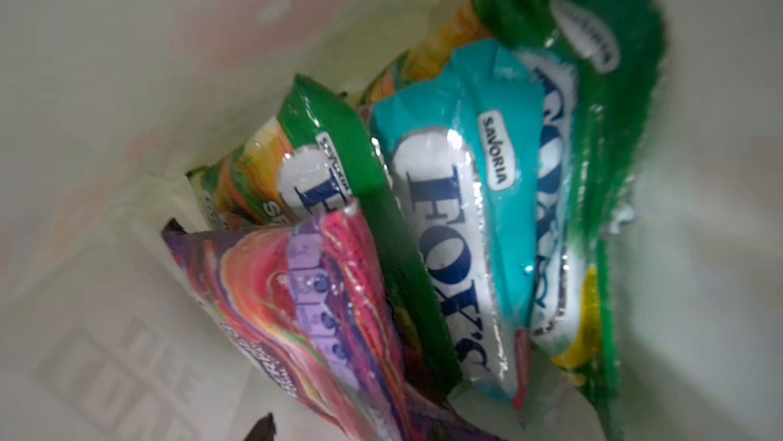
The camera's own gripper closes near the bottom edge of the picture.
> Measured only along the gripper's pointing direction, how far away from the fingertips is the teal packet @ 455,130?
3.5 centimeters
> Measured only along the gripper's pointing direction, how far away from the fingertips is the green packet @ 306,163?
5.2 centimeters
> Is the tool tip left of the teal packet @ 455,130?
yes
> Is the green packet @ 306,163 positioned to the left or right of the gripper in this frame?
left
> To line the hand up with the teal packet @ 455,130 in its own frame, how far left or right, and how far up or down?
right: 3.1 centimeters, up: 7.2 centimeters
